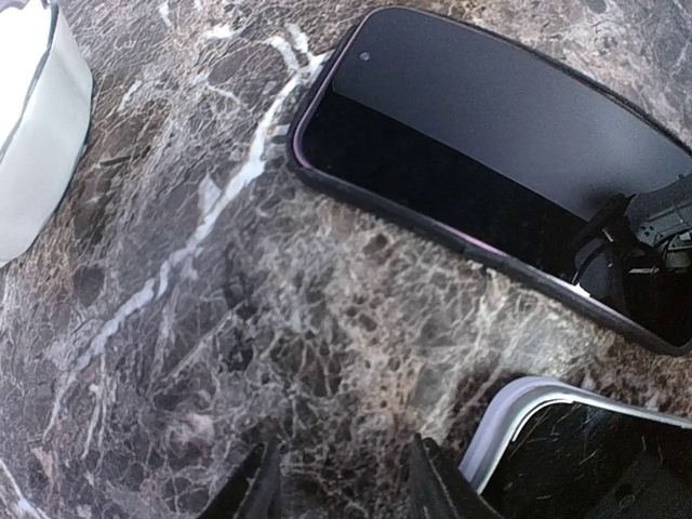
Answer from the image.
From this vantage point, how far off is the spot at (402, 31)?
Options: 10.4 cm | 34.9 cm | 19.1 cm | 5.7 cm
10.4 cm
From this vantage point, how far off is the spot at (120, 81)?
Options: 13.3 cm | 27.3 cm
13.3 cm
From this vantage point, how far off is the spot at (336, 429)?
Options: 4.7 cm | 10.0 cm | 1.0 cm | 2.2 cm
10.0 cm
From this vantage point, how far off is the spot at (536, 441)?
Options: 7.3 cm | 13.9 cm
7.3 cm
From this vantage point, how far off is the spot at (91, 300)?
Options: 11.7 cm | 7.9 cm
11.7 cm
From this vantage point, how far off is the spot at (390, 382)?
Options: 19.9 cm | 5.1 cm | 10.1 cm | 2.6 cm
10.1 cm
